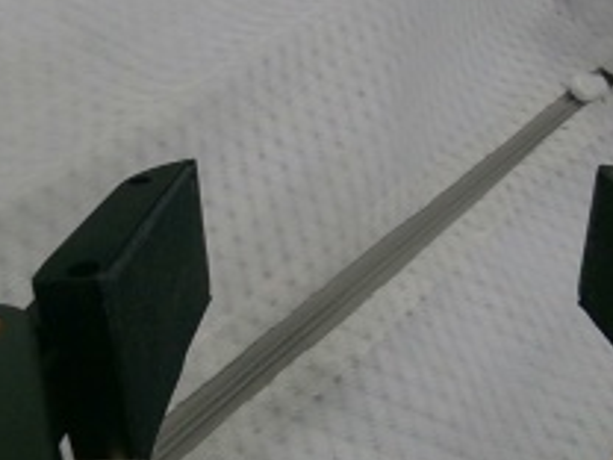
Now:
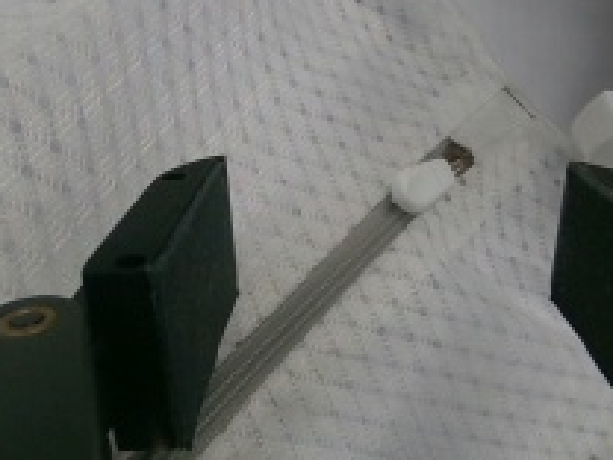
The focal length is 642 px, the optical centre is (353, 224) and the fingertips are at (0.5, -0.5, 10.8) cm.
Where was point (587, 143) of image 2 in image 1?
out of view
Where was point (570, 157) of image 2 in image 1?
out of view
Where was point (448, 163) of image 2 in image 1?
[604, 77]
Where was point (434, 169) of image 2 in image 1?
[596, 80]
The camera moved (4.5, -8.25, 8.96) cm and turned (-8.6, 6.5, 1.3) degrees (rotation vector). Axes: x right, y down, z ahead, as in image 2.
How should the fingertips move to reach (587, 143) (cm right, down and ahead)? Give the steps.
Same point in image 1: out of view, so can't triangulate
Depth by eye ≈ 15.7 cm
Right of the camera = (x − centre x) × depth / focal length = (587 − 353) × 15.7 / 642 = 5.7 cm
Down from the camera = (y − centre y) × depth / focal length = (143 − 224) × 15.7 / 642 = -2.0 cm
From the fingertips = (right, down, depth) − fingertips = (5.7, -2.0, 15.7) − (0.5, -0.5, 10.8) = (5.2, -1.5, 4.9) cm
Between the fingers? no
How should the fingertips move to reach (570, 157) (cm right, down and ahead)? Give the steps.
Same point in image 1: out of view, so can't triangulate
Depth by eye ≈ 17.9 cm
Right of the camera = (x − centre x) × depth / focal length = (570 − 353) × 17.9 / 642 = 6.1 cm
Down from the camera = (y − centre y) × depth / focal length = (157 − 224) × 17.9 / 642 = -1.9 cm
From the fingertips = (right, down, depth) − fingertips = (6.1, -1.9, 17.9) − (0.5, -0.5, 10.8) = (5.6, -1.4, 7.1) cm
Between the fingers? no
